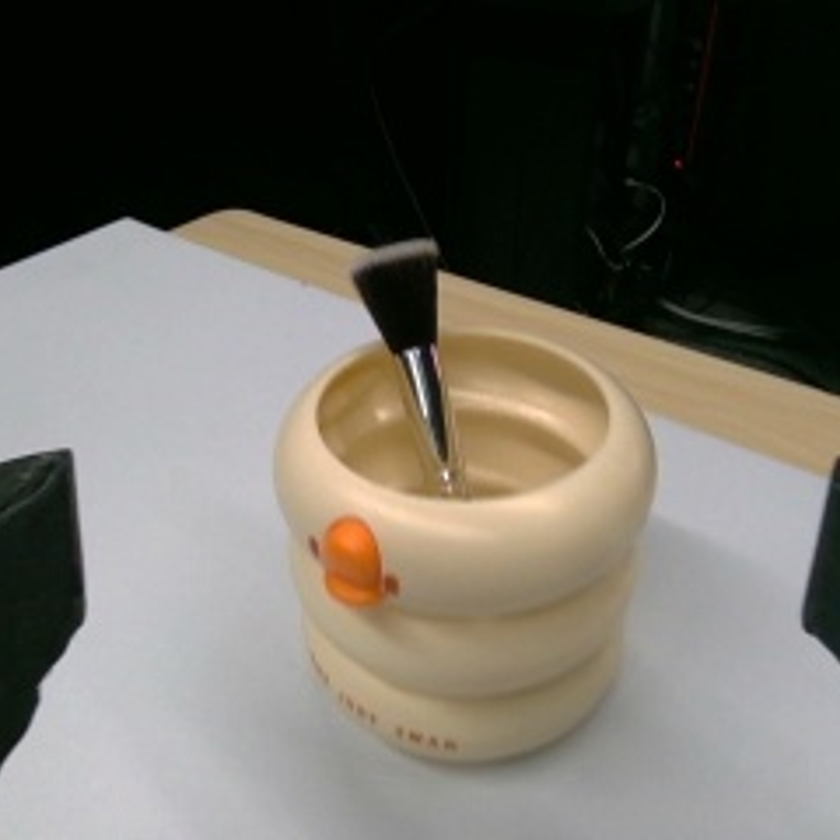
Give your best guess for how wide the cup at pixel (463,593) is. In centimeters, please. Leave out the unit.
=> 9.3
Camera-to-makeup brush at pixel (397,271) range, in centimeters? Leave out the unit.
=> 21.5
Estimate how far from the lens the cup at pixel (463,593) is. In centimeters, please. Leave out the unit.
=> 17.4
